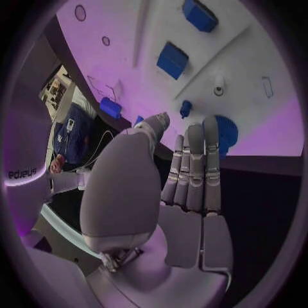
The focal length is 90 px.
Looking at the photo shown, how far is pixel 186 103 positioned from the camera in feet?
0.35

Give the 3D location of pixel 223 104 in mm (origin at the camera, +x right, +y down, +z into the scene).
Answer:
(81, -47, 79)

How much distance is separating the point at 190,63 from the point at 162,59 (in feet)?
0.09

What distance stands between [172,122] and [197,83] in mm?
97

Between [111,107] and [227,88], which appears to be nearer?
[227,88]

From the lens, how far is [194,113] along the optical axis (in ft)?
0.39

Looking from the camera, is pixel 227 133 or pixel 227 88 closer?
pixel 227 88

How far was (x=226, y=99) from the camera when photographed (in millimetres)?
71

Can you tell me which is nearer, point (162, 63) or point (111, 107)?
point (162, 63)

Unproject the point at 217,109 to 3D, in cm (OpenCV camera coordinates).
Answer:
(7.9, -4.6, 8.9)

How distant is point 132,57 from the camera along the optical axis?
0.255ft

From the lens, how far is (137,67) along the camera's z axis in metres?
0.10

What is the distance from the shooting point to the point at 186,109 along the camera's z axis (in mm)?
105

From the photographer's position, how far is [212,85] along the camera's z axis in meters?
0.07

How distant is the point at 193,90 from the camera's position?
8.9 centimetres

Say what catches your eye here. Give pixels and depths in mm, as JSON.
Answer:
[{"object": "small blue peg", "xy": [185, 108], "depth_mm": 105}, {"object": "round blue knob", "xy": [226, 133], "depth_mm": 96}]

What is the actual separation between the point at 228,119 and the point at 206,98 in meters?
0.04

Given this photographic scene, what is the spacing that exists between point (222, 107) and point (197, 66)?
0.05 metres
